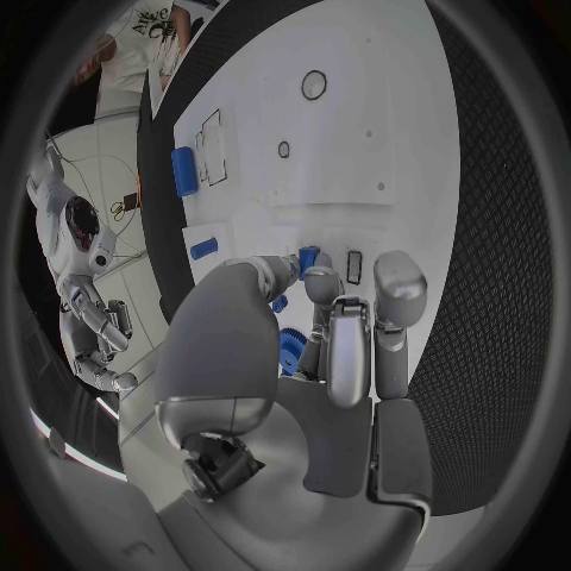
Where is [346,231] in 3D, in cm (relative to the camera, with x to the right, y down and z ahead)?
(4.5, -3.3, 11.4)

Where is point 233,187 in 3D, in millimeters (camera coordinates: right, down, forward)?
(-62, -91, 167)

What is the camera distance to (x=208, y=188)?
0.193m

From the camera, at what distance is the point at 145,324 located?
1.046 metres

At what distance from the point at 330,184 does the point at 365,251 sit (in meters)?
0.048

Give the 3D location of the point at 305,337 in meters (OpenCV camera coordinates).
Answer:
(0.021, 0.048, 0.184)

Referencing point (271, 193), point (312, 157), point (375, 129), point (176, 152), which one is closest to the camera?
point (375, 129)

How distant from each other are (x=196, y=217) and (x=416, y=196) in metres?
0.283

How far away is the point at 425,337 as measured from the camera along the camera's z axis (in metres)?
0.106

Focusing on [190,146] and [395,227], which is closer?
[395,227]

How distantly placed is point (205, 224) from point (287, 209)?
0.446 feet

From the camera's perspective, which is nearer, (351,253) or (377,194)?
(377,194)

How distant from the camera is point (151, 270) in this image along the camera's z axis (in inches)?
39.62

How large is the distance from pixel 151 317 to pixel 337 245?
1.563 m

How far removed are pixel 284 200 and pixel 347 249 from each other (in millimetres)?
63

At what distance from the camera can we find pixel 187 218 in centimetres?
25.3

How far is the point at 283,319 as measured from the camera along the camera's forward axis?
19.5 centimetres

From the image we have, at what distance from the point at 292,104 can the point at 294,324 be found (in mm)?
177

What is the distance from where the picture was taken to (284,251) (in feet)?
0.499

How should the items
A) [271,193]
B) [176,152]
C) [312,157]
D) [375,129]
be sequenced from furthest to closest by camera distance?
[176,152] → [271,193] → [312,157] → [375,129]

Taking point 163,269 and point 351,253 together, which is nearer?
point 351,253

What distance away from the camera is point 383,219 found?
3.93 inches

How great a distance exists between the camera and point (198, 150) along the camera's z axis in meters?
0.166
